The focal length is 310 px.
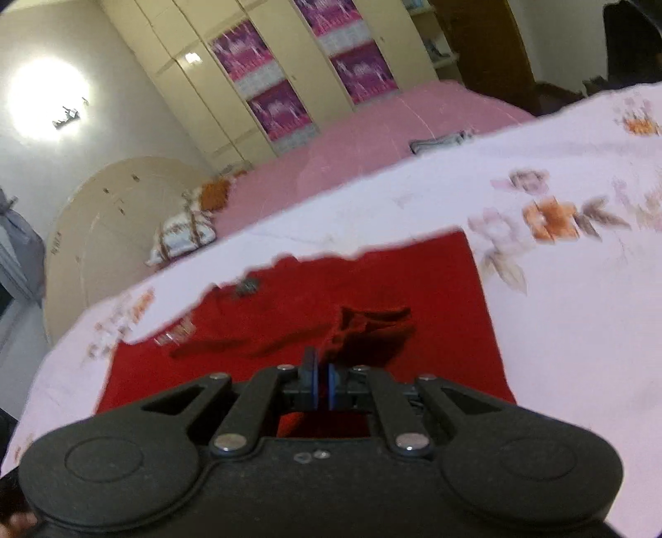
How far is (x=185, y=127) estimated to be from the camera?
2283mm

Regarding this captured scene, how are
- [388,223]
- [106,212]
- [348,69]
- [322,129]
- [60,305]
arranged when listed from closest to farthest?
1. [388,223]
2. [60,305]
3. [106,212]
4. [348,69]
5. [322,129]

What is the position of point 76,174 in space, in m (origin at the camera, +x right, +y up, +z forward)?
(-1.416, 0.625, 1.241)

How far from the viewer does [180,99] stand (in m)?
2.100

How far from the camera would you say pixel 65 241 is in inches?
43.16

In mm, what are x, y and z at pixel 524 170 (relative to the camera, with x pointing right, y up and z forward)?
(210, 122, 266)

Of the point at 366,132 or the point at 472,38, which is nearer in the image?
the point at 366,132

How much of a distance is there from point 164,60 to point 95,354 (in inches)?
102.71

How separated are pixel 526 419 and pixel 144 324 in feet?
1.725

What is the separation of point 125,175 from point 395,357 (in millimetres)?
2030

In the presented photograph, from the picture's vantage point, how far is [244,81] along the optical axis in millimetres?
2052

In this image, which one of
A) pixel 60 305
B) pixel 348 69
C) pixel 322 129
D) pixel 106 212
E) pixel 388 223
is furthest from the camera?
pixel 322 129

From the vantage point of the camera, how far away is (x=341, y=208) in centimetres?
38.3

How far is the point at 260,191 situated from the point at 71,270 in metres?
1.100

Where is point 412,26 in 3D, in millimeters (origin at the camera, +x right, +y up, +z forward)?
(666, 2013, 1718)

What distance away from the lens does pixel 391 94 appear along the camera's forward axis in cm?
213.9

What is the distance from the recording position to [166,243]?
138.1 centimetres

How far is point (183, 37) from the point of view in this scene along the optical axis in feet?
5.635

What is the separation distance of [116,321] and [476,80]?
10.934 ft

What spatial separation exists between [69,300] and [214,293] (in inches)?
49.57

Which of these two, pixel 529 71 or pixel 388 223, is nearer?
pixel 388 223

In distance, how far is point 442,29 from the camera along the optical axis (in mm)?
2006
